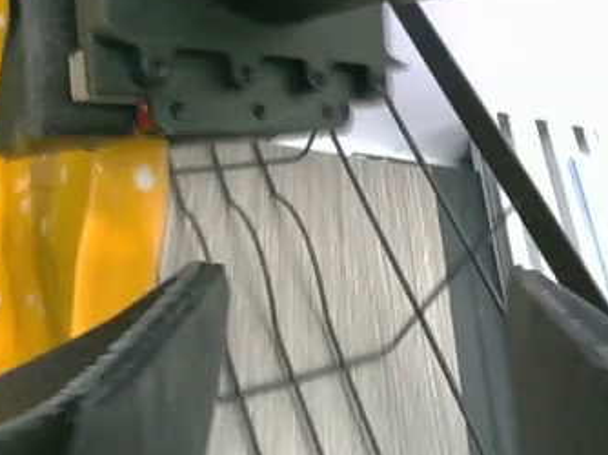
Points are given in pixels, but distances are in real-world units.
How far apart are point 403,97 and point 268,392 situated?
0.23 metres

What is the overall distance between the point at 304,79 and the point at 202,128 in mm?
27

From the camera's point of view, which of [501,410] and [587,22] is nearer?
[501,410]

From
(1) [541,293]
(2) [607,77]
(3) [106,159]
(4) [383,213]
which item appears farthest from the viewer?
(2) [607,77]

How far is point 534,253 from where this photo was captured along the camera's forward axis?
1.382 ft

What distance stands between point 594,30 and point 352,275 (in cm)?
22.1

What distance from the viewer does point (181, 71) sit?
138 millimetres

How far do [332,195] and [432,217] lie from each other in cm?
6.2

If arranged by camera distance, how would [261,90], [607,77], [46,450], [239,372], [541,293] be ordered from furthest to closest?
[607,77] > [239,372] > [261,90] > [541,293] > [46,450]

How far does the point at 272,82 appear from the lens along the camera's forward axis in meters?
0.15

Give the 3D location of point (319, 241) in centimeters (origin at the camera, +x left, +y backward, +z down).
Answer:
(-0.9, -39.3, 0.7)

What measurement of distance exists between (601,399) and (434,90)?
0.40 m

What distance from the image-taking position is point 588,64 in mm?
451

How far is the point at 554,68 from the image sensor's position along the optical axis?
453mm

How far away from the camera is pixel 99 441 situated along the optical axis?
0.279 ft

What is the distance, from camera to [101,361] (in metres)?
0.10

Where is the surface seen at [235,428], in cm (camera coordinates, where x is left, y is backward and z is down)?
(2.9, -31.9, 8.7)

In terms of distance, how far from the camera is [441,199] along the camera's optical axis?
0.43 m

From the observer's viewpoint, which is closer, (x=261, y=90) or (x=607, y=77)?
(x=261, y=90)

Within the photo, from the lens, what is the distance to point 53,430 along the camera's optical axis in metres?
0.07

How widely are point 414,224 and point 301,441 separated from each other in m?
0.15

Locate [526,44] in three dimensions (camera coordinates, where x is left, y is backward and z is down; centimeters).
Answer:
(-14.2, -43.9, -11.7)

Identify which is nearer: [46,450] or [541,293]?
[46,450]
